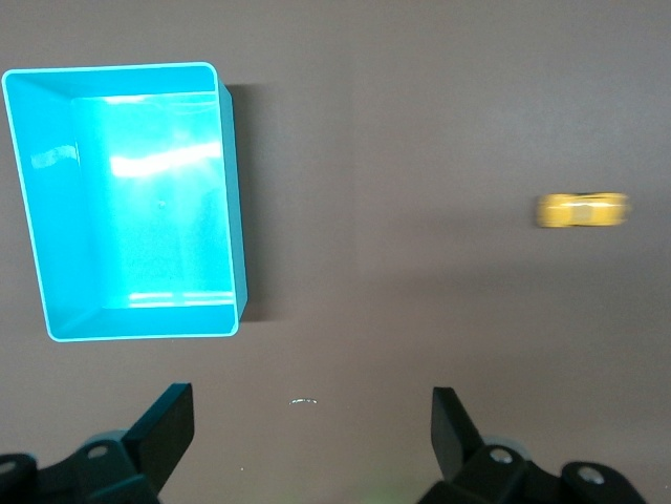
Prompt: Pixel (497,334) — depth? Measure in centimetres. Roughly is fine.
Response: roughly 62 centimetres

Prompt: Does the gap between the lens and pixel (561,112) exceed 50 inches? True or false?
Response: false

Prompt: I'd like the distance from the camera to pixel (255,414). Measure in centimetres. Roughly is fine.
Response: roughly 64 centimetres

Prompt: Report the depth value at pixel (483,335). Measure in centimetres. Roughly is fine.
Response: roughly 62 centimetres

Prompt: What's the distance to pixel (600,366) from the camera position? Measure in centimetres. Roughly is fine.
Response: roughly 63 centimetres

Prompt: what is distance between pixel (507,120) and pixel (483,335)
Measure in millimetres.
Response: roughly 314 millimetres

